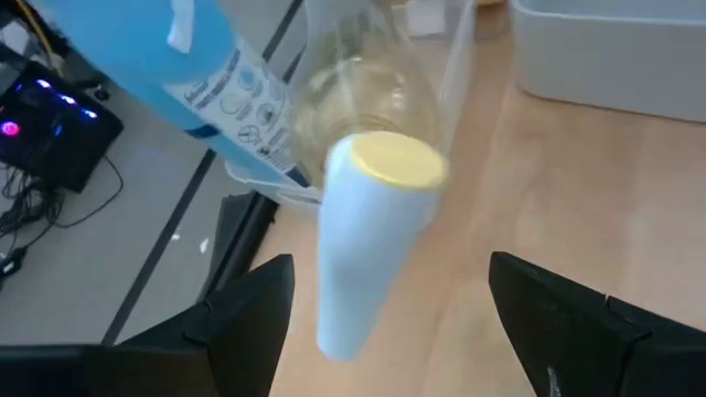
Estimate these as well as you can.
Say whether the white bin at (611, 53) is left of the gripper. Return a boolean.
False
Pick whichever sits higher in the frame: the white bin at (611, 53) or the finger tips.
The white bin at (611, 53) is higher in the frame.
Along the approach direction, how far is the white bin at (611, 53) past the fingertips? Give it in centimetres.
Around 13.0 centimetres forward.
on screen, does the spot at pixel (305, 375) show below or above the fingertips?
The spot at pixel (305, 375) appears below the fingertips in the image.
